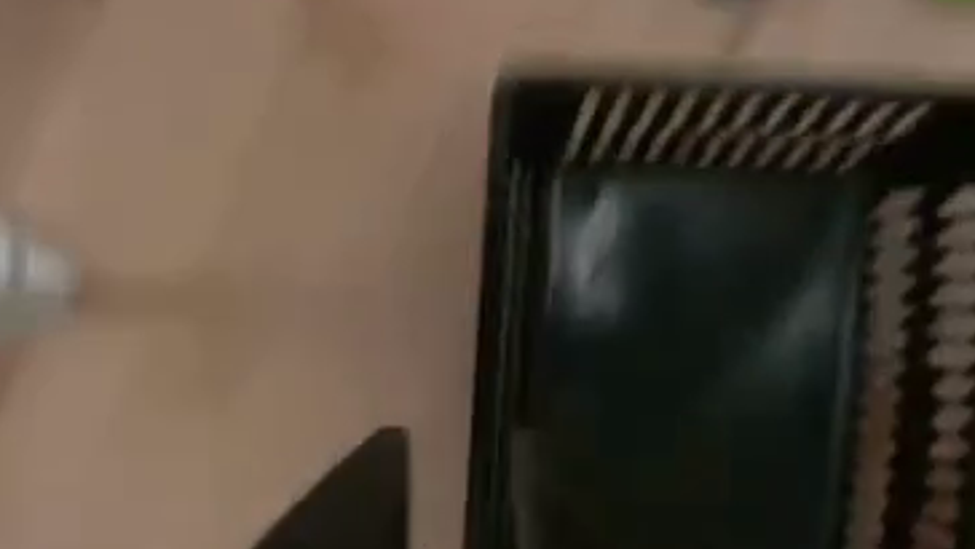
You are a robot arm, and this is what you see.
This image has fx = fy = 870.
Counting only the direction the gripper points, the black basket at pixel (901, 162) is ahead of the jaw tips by 10.8 centimetres.
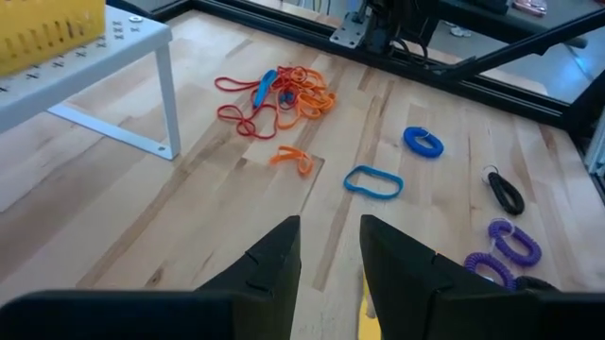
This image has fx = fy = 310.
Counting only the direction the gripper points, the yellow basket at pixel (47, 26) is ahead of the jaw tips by 8.2 centimetres.
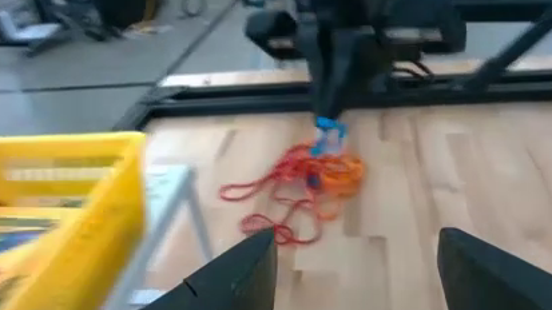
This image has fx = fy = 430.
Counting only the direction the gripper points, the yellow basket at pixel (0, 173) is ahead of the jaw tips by 13.8 centimetres.
